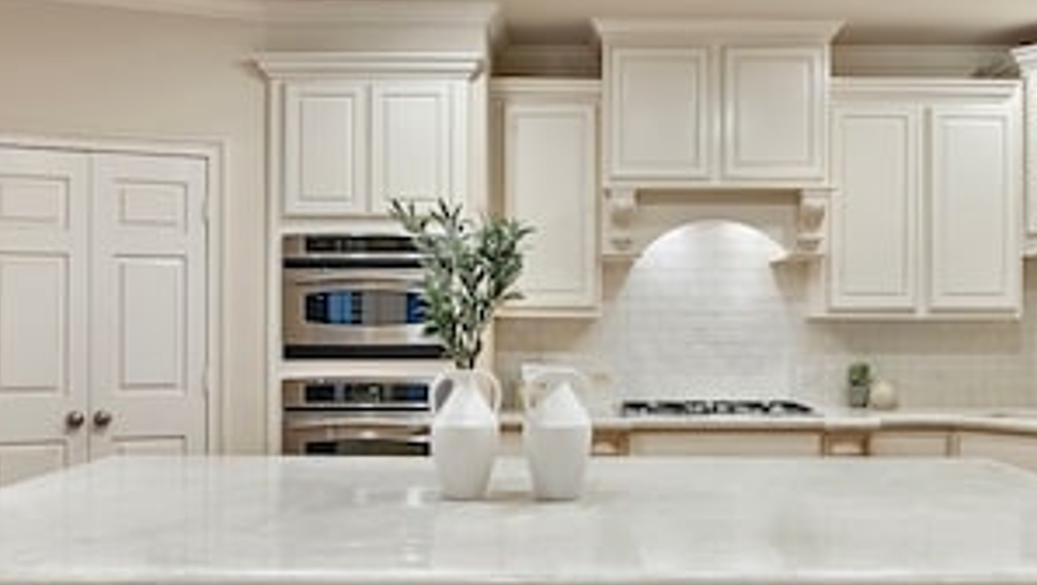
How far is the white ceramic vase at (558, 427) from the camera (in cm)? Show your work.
Endpoints: (557, 369), (557, 501)
Physical size: about 27.5 cm
Size in pixels = 501 - 369 = 132 px
Focal length: about 1000 px
Distance from the camera = focal length * physical size / size in pixels = 1000 * 27.5 / 132 = 208.3 cm
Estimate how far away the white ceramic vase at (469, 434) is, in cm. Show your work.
Endpoints: (464, 369), (464, 500)
Physical size: about 27.7 cm
Size in pixels = 500 - 369 = 131 px
Distance from the camera = focal length * physical size / size in pixels = 1000 * 27.7 / 131 = 211.5 cm
